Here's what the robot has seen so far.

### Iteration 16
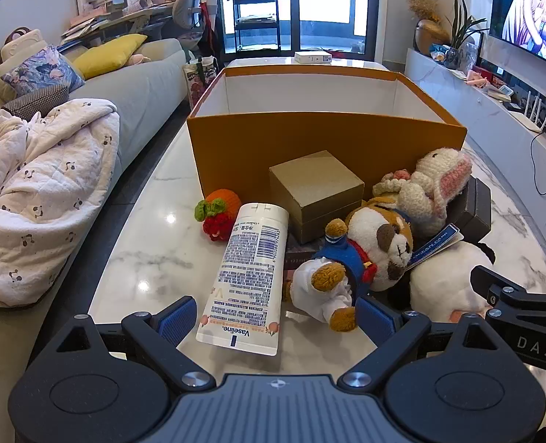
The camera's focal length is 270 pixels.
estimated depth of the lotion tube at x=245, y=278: 180 millimeters

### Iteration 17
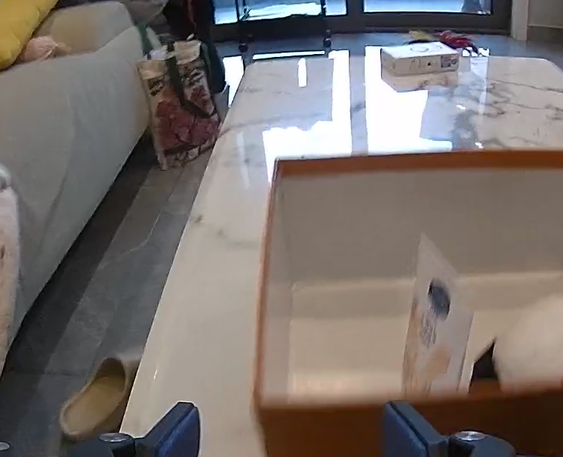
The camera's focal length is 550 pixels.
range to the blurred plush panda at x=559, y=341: 263 millimeters
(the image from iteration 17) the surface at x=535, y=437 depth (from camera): 198 millimeters

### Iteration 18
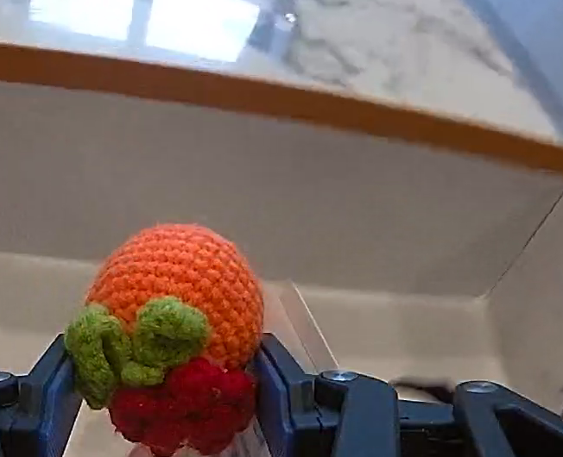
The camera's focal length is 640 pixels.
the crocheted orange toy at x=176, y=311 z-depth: 121 millimeters

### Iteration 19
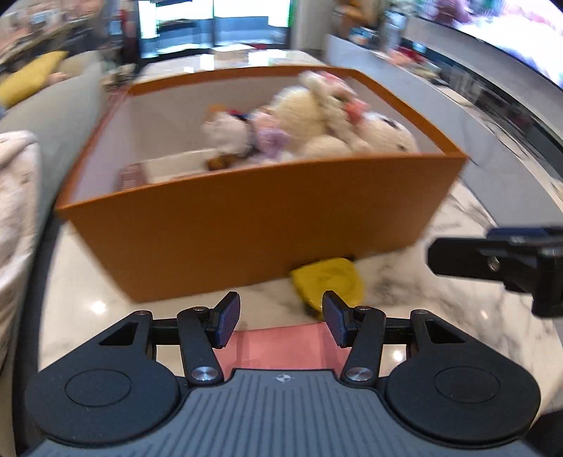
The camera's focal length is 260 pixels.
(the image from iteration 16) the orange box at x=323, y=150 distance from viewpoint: 255 millimeters
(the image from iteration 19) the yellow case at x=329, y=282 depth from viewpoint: 201 millimeters
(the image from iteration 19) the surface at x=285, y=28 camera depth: 2183 millimeters
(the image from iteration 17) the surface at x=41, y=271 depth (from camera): 902 millimeters
